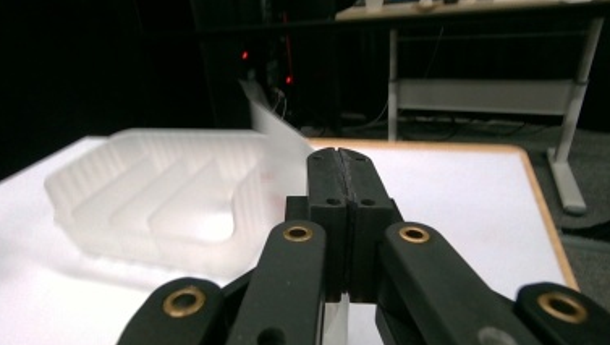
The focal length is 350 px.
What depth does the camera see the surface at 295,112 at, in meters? Roughly 2.156 meters.
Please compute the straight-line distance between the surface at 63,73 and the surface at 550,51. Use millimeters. Roughly 1964 millimeters.
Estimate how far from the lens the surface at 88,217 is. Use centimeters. Roughly 36.8 centimeters.
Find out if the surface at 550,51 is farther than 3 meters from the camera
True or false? False.
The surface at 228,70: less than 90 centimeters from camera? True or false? False.
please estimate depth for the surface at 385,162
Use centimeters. Roughly 48.4 centimeters.
